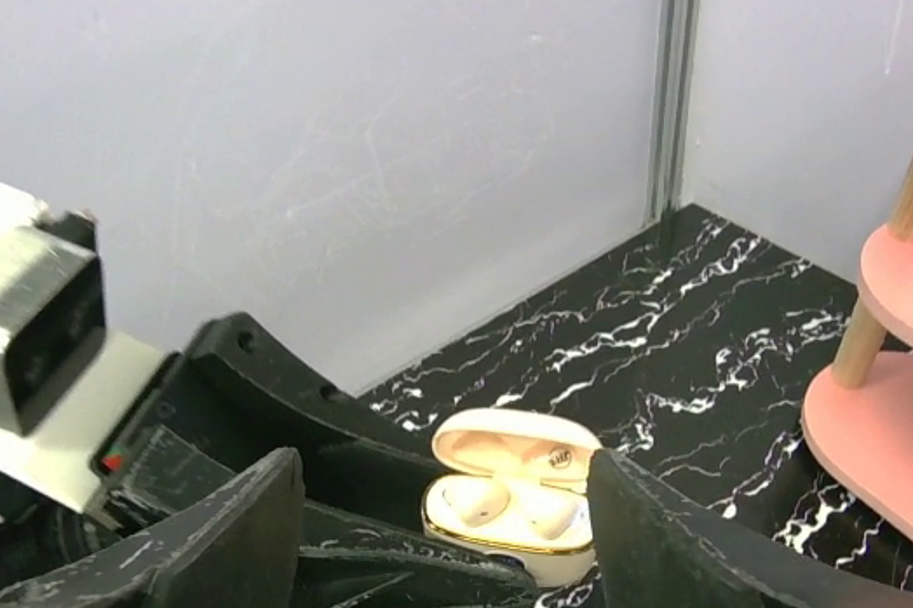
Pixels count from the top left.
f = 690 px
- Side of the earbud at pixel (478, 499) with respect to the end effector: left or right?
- right
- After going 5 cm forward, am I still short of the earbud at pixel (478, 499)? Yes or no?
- no
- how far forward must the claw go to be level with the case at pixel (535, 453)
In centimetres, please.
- roughly 3.3 cm
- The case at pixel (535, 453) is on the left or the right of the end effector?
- right
